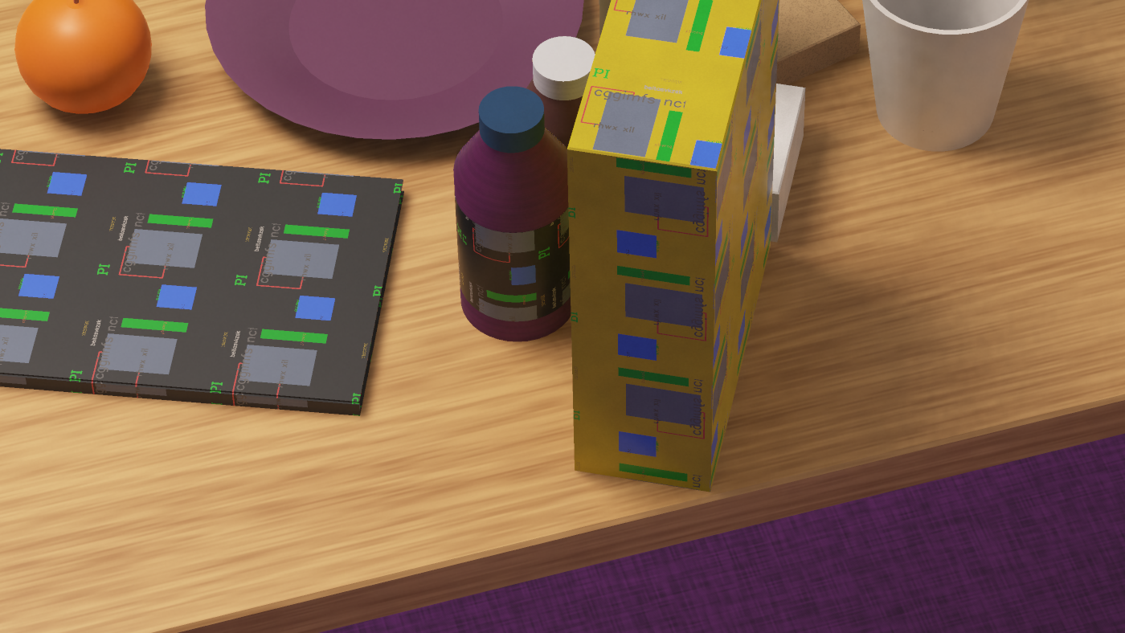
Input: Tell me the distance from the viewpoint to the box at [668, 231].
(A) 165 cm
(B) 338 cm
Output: A
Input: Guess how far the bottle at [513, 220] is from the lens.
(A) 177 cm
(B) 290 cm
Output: A
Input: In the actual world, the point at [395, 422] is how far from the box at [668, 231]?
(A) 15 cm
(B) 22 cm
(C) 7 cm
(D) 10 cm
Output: B
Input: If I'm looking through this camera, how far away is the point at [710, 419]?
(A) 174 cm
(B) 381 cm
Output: A
